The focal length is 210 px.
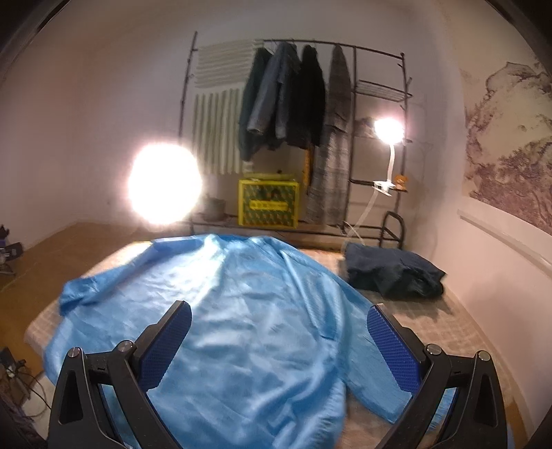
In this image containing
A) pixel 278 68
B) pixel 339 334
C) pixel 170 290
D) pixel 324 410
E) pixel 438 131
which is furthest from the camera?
pixel 438 131

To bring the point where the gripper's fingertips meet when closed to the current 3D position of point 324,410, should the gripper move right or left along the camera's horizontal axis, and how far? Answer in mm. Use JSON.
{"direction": "right", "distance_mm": 62}

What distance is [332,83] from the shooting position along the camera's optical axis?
0.803 metres

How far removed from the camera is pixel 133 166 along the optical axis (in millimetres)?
1692

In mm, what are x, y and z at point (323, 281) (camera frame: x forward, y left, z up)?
(518, -113, -105)

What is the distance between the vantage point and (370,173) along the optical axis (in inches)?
59.21

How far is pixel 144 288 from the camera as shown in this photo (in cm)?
48.6

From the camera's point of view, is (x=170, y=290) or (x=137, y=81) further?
(x=137, y=81)

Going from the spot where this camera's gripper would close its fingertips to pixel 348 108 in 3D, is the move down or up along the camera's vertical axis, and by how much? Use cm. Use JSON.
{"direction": "up", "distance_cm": 67.3}

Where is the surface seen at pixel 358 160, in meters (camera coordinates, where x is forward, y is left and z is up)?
(1.482, -0.620, 0.610)

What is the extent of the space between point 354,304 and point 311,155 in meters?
0.871

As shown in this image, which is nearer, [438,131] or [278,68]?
[278,68]

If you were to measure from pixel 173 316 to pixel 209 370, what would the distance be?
269 mm

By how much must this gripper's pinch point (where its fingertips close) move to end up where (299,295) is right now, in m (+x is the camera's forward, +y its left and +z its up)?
(0.373, -0.052, -0.099)

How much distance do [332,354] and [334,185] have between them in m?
0.906

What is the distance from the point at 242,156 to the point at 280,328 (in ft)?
2.857

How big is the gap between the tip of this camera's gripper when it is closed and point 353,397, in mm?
264

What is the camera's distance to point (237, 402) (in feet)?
0.768

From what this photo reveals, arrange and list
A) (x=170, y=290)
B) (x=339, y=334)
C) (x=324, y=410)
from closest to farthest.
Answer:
(x=324, y=410) < (x=339, y=334) < (x=170, y=290)

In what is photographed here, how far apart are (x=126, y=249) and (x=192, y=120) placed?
92.2 cm

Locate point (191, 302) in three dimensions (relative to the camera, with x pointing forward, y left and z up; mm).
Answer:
(449, 196, -144)

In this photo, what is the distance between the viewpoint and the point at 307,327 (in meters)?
0.404

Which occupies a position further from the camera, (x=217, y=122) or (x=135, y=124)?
(x=135, y=124)

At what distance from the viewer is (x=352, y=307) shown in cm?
45.4

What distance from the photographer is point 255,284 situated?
0.544 metres

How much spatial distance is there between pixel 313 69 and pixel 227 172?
2.626ft

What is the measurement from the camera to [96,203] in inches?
73.46
